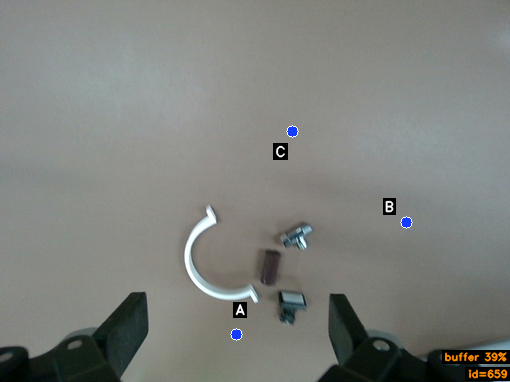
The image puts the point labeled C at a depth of 543 millimetres.
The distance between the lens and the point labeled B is 591 millimetres.
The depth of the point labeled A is 617 millimetres.
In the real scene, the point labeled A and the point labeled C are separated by 411 millimetres, point to point.
